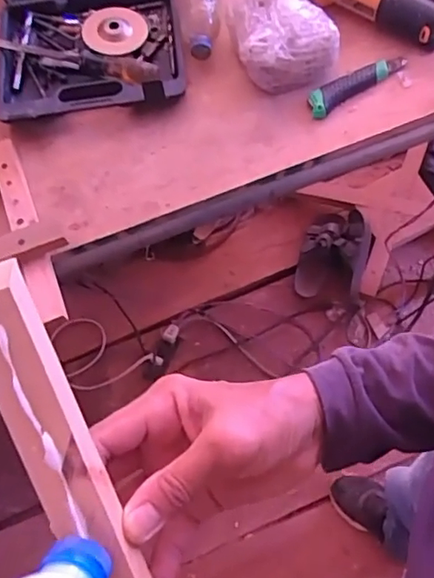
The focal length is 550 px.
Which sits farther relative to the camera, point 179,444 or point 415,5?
point 415,5

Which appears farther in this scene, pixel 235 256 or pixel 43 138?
pixel 235 256

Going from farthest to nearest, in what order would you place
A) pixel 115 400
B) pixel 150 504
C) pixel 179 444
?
pixel 115 400, pixel 179 444, pixel 150 504

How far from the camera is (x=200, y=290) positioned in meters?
1.481

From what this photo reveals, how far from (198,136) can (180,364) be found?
30.36 inches

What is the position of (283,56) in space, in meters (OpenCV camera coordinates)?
(0.092, -0.320, 0.761)

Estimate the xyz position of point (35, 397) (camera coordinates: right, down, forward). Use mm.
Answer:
(-86, 52, 270)

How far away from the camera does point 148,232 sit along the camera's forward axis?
0.766 meters

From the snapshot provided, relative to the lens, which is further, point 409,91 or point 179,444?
point 409,91

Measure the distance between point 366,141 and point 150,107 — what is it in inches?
12.04

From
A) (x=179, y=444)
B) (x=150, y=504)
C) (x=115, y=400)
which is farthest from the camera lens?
(x=115, y=400)

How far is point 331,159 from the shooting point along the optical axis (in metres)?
0.773

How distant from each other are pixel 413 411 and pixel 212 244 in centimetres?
120.8

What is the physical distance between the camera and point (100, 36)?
825 mm

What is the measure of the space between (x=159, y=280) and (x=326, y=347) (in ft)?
1.526

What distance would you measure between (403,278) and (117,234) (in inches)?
38.57

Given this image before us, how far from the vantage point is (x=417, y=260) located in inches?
57.76

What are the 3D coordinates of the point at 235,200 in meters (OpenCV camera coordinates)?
(0.026, -0.123, 0.778)

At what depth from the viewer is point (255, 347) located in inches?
54.99

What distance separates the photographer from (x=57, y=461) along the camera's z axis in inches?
10.61

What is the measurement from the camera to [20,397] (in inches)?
10.62

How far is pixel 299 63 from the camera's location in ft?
2.506

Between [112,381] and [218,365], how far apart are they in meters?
0.264
